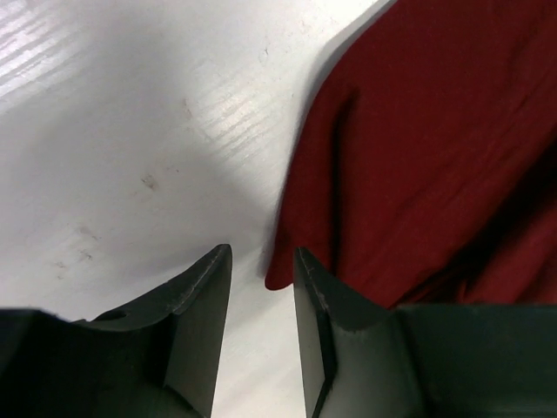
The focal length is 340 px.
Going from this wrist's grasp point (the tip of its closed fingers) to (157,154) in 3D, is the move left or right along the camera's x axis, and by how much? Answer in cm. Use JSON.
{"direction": "left", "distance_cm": 3.6}

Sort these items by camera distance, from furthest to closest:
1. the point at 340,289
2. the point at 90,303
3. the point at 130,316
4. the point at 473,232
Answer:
the point at 473,232 > the point at 90,303 > the point at 340,289 > the point at 130,316

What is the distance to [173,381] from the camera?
0.232 feet

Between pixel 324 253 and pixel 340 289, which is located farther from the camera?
pixel 324 253

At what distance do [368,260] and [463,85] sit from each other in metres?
0.097

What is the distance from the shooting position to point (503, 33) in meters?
0.156

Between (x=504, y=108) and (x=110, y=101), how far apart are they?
19.0cm

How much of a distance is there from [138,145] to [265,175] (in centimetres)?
5.1

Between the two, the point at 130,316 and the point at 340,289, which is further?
the point at 340,289

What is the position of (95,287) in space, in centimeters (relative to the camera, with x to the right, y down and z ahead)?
(-7.1, 2.9, 13.4)

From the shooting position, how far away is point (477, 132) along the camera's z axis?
17.9cm

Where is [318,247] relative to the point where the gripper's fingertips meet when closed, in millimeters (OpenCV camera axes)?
(28, 0, 21)

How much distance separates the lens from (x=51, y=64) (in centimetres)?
9.7

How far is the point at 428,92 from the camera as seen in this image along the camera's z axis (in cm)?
15.4

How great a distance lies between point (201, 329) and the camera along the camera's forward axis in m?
0.096

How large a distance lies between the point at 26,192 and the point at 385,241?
6.31 inches

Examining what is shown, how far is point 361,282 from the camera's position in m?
0.187

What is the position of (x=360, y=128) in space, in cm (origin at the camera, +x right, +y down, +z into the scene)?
(3.6, -3.6, 14.3)

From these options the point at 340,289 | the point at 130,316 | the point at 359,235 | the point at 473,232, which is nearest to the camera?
the point at 130,316

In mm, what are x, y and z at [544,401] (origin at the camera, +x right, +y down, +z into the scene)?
(23, 16, 29)

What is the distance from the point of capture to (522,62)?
16.8 cm

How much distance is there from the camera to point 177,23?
105 mm

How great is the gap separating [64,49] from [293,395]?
0.737ft

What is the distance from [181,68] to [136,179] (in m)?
0.042

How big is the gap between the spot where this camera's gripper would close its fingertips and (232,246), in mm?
14

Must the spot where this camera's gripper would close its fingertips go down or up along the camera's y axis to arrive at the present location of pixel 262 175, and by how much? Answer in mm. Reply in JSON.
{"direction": "up", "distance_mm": 33}

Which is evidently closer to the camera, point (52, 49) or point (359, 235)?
point (52, 49)
